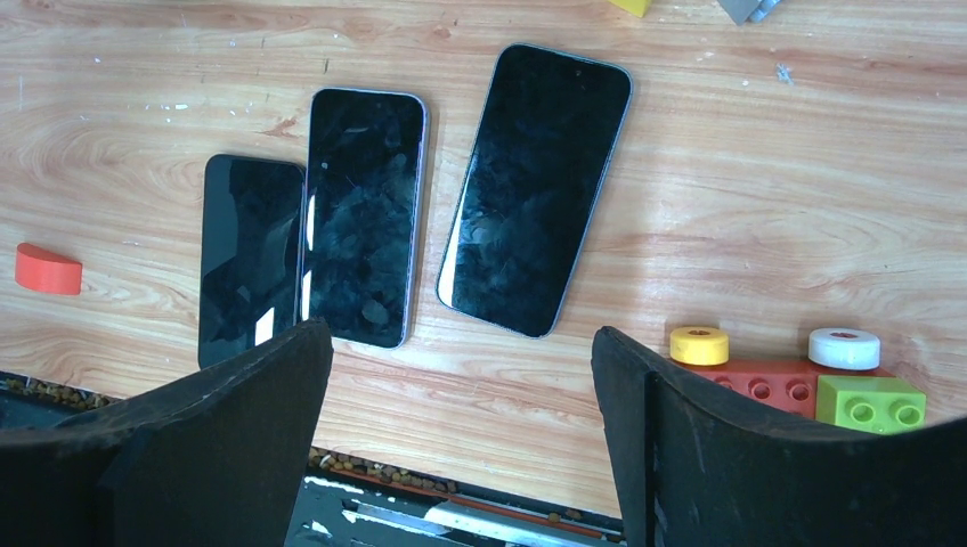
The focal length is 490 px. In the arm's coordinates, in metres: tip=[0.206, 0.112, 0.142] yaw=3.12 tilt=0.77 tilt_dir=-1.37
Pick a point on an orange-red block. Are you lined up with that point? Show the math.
Orange-red block: at (48, 272)
Where the gripper would land if it went straight down: (518, 275)
Gap right in the picture ≈ -0.334 m
Gap up in the picture ≈ -0.005 m
Picture right, in the arm's axes = (cos(yaw), sin(yaw)) = (cos(3.12), sin(3.12)) = (-1.000, 0.022)
Picture up, in the arm's axes = (-sin(yaw), cos(yaw)) = (-0.022, -1.000)
Move = gap right · picture right + gap up · picture up = -0.334 · (-1.000, 0.022) + (-0.005) · (-0.022, -1.000) = (0.334, -0.002) m
Target = tip + move = (0.206, 0.112) + (0.334, -0.002) = (0.540, 0.110) m
Distance to move = √(0.334² + (-0.002)²) = 0.334 m
Lined up (within 0.02 m)? 0.334 ≥ 0.02, so no
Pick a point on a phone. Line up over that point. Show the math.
Phone: at (559, 97)
Where the gripper would land if it went straight down: (518, 275)
Gap right in the picture ≈ 0.021 m
Gap up in the picture ≈ 0.091 m
Picture right, in the arm's axes = (cos(yaw), sin(yaw)) = (cos(3.12), sin(3.12)) = (-1.000, 0.022)
Picture up, in the arm's axes = (-sin(yaw), cos(yaw)) = (-0.022, -1.000)
Move = gap right · picture right + gap up · picture up = 0.021 · (-1.000, 0.022) + 0.091 · (-0.022, -1.000) = (-0.023, -0.091) m
Target = tip + move = (0.206, 0.112) + (-0.023, -0.091) = (0.183, 0.021) m
Distance to move = √((-0.023)² + (-0.091)²) = 0.094 m
Lined up already (within 0.02 m)? 0.094 ≥ 0.02, so no
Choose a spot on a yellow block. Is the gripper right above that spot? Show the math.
Yellow block: at (699, 342)
Where the gripper would land if it went straight down: (518, 275)
Gap right in the picture ≈ 0.091 m
Gap up in the picture ≈ -0.028 m
Picture right, in the arm's axes = (cos(yaw), sin(yaw)) = (cos(3.12), sin(3.12)) = (-1.000, 0.022)
Picture up, in the arm's axes = (-sin(yaw), cos(yaw)) = (-0.022, -1.000)
Move = gap right · picture right + gap up · picture up = 0.091 · (-1.000, 0.022) + (-0.028) · (-0.022, -1.000) = (-0.090, 0.030) m
Target = tip + move = (0.206, 0.112) + (-0.090, 0.030) = (0.116, 0.142) m
Distance to move = √((-0.090)² + 0.030²) = 0.095 m
Lined up (within 0.02 m)? 0.095 ≥ 0.02, so no
